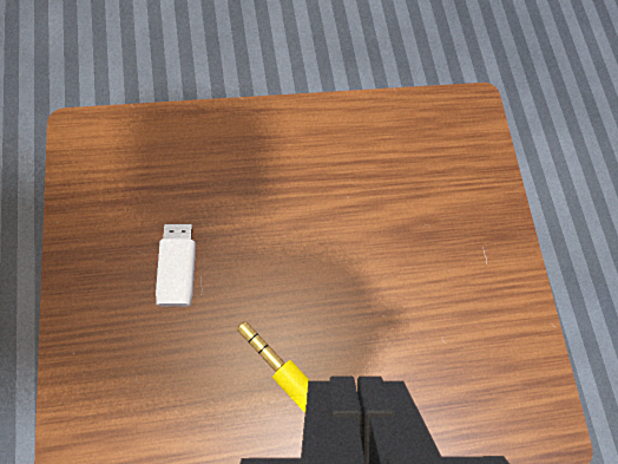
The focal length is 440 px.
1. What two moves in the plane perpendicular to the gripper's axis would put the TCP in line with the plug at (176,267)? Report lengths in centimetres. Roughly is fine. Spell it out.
Left: eight centimetres and up: three centimetres.
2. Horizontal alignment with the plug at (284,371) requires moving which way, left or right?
Left.
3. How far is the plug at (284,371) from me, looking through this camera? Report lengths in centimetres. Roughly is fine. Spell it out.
Twenty-one centimetres.
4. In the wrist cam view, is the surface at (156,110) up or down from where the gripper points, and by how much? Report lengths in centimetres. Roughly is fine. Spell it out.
Up: twelve centimetres.
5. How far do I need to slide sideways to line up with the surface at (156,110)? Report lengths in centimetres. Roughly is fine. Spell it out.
Left: eleven centimetres.
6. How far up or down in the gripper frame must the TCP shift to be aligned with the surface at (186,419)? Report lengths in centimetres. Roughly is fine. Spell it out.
Down: four centimetres.
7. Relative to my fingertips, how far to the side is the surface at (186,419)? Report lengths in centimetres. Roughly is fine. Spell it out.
Left: eight centimetres.
